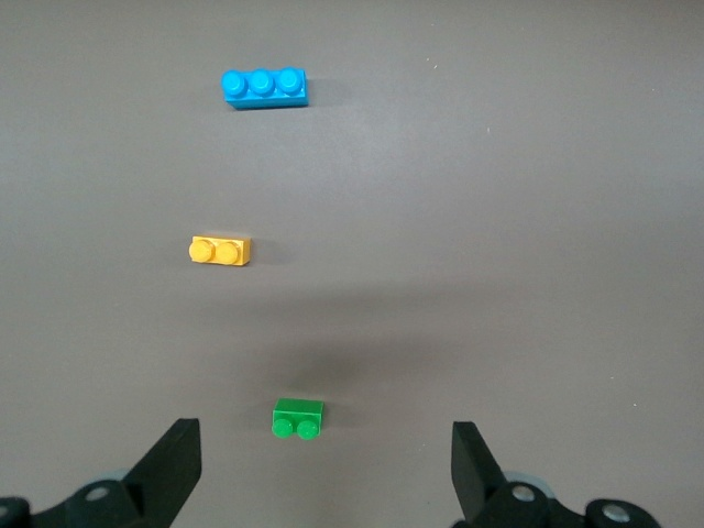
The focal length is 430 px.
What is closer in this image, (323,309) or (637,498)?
(323,309)

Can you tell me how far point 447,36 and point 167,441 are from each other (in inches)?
21.09

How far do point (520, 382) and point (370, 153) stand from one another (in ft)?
1.216

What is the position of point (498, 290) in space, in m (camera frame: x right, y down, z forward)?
(0.191, 0.029, 0.566)

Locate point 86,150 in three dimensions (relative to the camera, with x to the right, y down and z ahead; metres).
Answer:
(-0.340, -0.150, 0.534)

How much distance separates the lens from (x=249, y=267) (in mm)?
559

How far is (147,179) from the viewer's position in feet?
1.774

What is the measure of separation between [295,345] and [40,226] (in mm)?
366

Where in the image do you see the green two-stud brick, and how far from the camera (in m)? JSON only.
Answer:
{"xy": [298, 418], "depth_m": 0.558}

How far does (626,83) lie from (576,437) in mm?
477

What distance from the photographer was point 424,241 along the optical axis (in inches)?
21.87

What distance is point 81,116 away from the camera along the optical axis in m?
0.528

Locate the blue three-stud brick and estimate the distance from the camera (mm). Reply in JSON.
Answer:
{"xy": [265, 87], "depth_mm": 481}

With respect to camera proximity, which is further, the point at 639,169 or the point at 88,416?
the point at 88,416

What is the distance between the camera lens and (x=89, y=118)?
1.735 ft

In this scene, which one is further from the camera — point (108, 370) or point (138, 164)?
point (108, 370)

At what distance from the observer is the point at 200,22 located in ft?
1.686

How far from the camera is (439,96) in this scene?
52.9cm

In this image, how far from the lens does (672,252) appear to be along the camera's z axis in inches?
22.03
